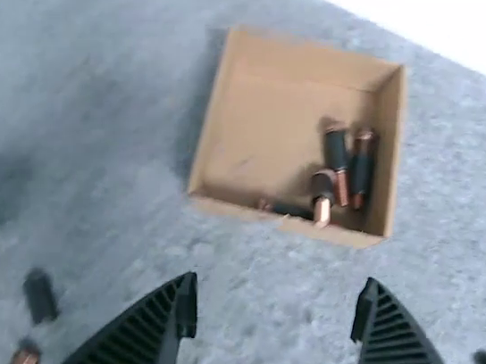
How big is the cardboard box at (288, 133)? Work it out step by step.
True size ≈ 15.1 cm
Endpoints: (206, 113), (397, 160)
Apparent size = √((397 − 206)² + (160 − 113)²) = 197 px
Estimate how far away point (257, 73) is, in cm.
37.4
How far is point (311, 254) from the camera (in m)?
0.336
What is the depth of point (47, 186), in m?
0.340
